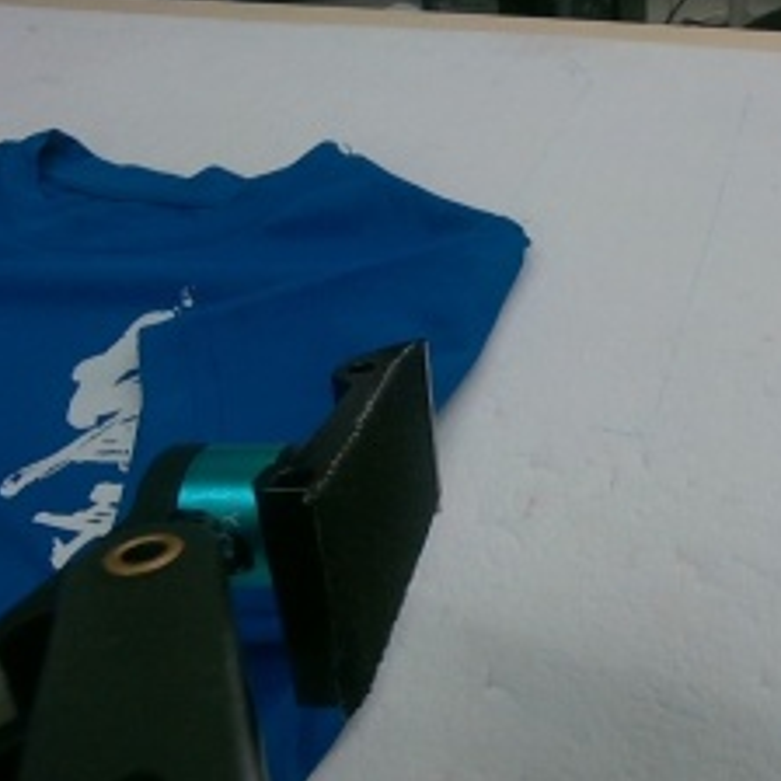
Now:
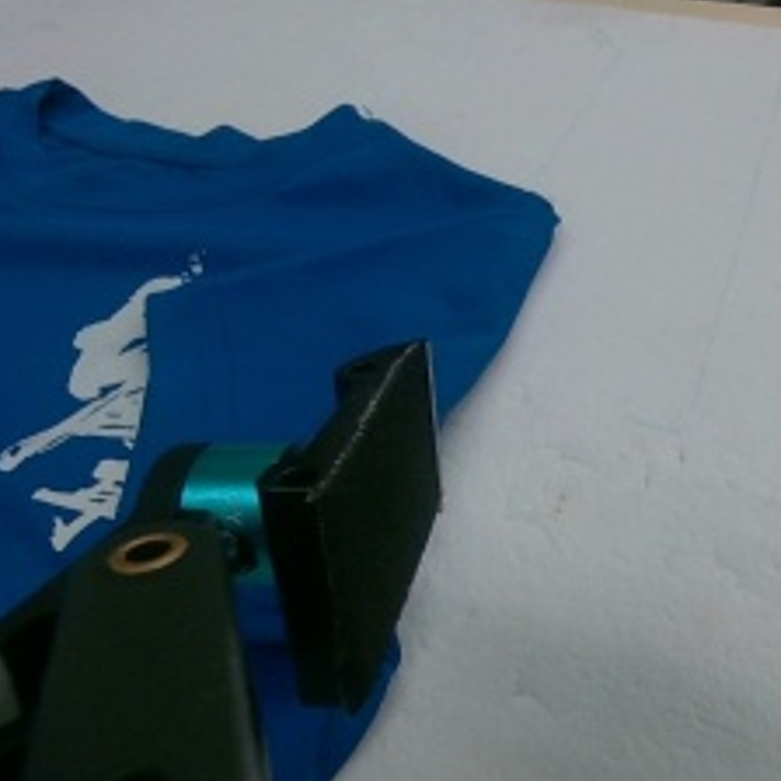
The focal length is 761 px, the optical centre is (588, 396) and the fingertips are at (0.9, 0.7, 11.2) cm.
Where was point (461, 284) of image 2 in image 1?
[435, 306]
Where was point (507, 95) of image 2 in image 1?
[482, 126]
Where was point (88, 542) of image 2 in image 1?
[85, 553]
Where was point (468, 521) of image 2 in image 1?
[443, 526]
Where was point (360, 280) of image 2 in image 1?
[341, 306]
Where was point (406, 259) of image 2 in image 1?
[384, 285]
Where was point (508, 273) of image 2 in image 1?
[481, 295]
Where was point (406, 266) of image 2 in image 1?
[384, 291]
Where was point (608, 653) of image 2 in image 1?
[573, 646]
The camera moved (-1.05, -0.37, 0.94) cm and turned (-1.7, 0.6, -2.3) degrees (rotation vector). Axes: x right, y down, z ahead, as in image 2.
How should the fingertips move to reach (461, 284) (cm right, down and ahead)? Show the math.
In image 1: (435, 306)
Lens distortion: small
With the camera's turn undone = (435, 306) rotated by (1.7, -0.6, 2.3) degrees = (430, 277)
Parallax in x = 430 − 461 = -31 px
Pixels from centre = 430 − 588 = -158 px
Depth = (focal length × move right − pixels from centre × move ahead) ÷ parallax = (761 × (-1.05) − (-158) × 0.94) ÷ (-31) = (-799.05 − (-148.52)) ÷ (-31) = -650.53 ÷ (-31) = 21.0 cm
Right of the camera = (x − centre x) × depth ÷ focal length = (461 − 588) × 21.0 ÷ 761 = -3.5 cm
Down from the camera = (y − centre y) × depth ÷ focal length = (284 − 396) × 21.0 ÷ 761 = -3.1 cm
From the fingertips = (right, down, depth) − fingertips = (-3.5, -3.1, 21.0) − (0.9, 0.7, 11.2) = (-4.4, -3.8, 9.8) cm
Between the fingers? no
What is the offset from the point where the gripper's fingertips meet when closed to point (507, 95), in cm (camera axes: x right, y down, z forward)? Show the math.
In image 1: (482, 126)
Lens distortion: small
With the camera's turn undone = (482, 126) rotated by (1.7, -0.6, 2.3) degrees = (484, 96)
Parallax in x = 484 − 507 = -23 px
Pixels from centre = 484 − 588 = -104 px
Depth = (focal length × move right − pixels from centre × move ahead) ÷ parallax = (761 × (-1.05) − (-104) × 0.94) ÷ (-23) = (-799.05 − (-97.76)) ÷ (-23) = -701.29 ÷ (-23) = 30.5 cm
Right of the camera = (x − centre x) × depth ÷ focal length = (507 − 588) × 30.5 ÷ 761 = -3.2 cm
Down from the camera = (y − centre y) × depth ÷ focal length = (95 − 396) × 30.5 ÷ 761 = -12.1 cm
From the fingertips = (right, down, depth) − fingertips = (-3.2, -12.1, 30.5) − (0.9, 0.7, 11.2) = (-4.1, -12.8, 19.3) cm
Between the fingers? no
